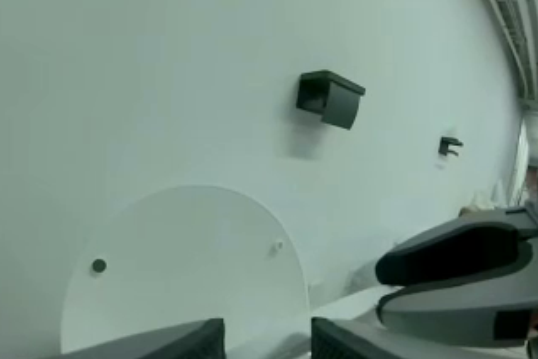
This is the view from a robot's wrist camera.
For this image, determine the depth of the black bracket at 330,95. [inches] 25 in
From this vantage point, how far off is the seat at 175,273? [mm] 312 mm
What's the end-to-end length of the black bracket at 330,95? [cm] 18 cm
